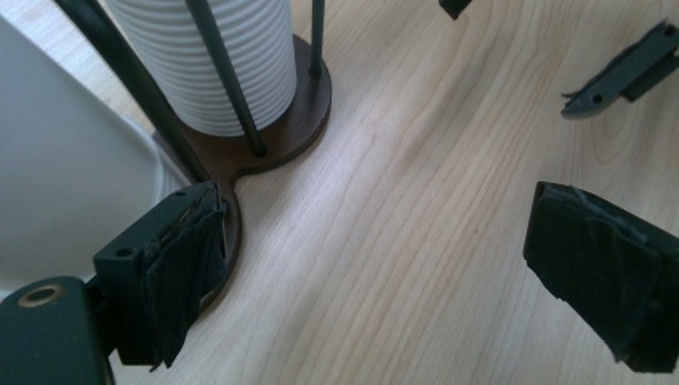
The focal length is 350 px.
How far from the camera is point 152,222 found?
2.86 inches

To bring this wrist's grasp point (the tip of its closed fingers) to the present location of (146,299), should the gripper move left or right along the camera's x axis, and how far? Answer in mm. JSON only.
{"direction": "left", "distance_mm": 45}

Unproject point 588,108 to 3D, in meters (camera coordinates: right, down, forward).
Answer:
(0.094, -0.031, 0.129)

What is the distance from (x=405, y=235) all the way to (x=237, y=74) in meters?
0.117

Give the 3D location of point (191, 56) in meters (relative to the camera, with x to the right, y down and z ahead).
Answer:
(-0.061, -0.056, 0.144)

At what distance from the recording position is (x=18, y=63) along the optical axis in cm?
8.2

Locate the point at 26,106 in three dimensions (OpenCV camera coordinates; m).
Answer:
(-0.074, -0.020, 0.082)

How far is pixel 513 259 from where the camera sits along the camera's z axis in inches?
7.30

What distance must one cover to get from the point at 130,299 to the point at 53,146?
54mm

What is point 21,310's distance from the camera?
0.056m

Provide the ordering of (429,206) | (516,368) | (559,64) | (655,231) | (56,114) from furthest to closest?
(559,64)
(429,206)
(516,368)
(56,114)
(655,231)

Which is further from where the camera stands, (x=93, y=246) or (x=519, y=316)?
(x=519, y=316)

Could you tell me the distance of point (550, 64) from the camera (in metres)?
0.243

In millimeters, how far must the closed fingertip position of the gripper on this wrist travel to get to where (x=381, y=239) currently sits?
78

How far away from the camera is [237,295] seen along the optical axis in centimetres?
17.2

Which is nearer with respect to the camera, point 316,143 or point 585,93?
point 585,93

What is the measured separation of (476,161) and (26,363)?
0.689 feet

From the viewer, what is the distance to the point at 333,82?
0.752 feet

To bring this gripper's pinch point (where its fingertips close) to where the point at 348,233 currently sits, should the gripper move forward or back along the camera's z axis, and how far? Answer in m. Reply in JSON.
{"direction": "forward", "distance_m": 0.075}

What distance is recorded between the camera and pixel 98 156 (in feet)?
0.335

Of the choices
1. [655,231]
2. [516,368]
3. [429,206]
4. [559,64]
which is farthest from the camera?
[559,64]

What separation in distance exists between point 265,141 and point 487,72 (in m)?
0.160

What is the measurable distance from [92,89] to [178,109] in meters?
0.083

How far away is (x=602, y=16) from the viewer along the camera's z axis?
265 mm

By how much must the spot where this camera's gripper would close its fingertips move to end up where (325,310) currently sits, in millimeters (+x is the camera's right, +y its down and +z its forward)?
(-17, 52, 59)

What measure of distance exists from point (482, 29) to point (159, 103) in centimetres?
23.9
